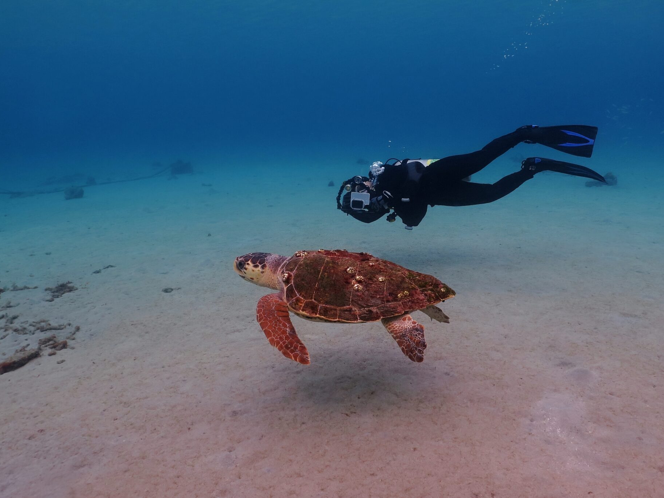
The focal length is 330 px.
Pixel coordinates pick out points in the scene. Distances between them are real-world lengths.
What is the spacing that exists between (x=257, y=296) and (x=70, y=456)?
12.1ft

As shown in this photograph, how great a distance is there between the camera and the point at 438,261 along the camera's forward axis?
308 inches

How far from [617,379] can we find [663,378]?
18.7 inches

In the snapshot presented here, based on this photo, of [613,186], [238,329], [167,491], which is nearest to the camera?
[167,491]

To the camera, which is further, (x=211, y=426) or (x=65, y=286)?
(x=65, y=286)

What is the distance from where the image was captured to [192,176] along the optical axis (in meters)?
31.0

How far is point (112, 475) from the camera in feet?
9.13

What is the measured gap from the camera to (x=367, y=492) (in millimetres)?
2455

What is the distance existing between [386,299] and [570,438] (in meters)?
1.93

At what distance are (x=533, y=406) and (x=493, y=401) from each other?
0.35 metres

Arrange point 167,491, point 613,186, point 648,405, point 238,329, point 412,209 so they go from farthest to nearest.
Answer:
point 613,186 → point 412,209 → point 238,329 → point 648,405 → point 167,491

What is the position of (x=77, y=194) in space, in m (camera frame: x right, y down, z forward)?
(-16.87, -3.58, 22.54)

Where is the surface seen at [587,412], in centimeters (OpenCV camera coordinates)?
(237, 152, 306)

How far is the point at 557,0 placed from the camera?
59.4 m

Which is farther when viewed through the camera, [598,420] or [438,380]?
[438,380]

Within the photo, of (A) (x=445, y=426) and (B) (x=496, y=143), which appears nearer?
(A) (x=445, y=426)

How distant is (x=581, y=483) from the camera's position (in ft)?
7.80

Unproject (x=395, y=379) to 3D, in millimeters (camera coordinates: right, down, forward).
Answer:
(721, 1468, 3731)

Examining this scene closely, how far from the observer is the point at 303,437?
119 inches

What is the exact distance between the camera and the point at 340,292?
11.4 ft

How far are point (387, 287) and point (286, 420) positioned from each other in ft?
5.39

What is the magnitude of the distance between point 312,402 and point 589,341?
367cm

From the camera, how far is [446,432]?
2.95 metres
